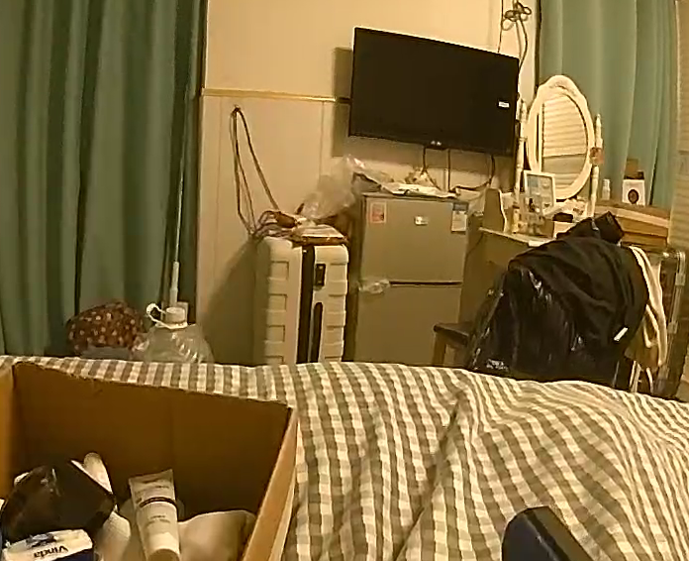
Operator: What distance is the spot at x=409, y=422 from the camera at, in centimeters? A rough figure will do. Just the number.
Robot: 54
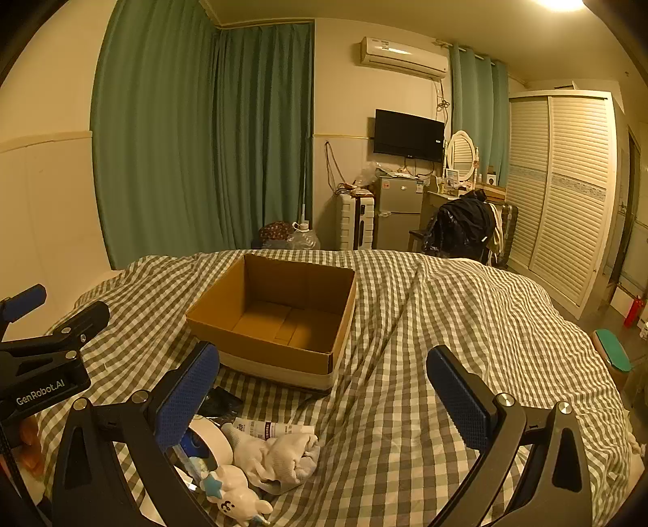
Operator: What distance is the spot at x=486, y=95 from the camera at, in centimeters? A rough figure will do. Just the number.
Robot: 176
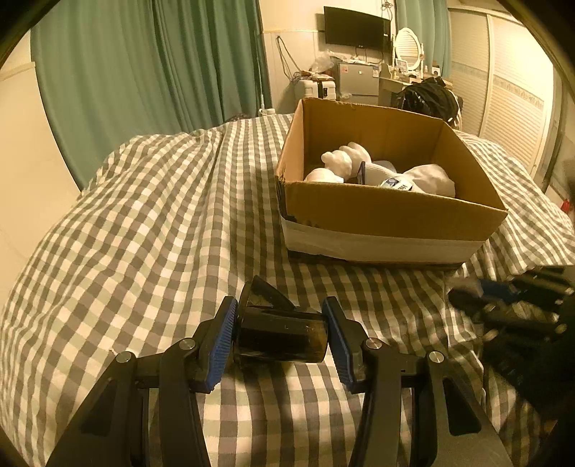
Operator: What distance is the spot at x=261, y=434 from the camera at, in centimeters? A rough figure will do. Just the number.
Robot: 9
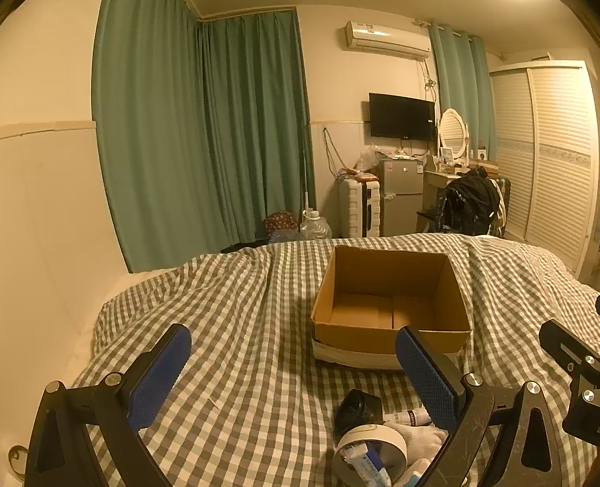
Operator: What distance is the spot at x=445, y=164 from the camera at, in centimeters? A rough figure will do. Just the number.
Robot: 204
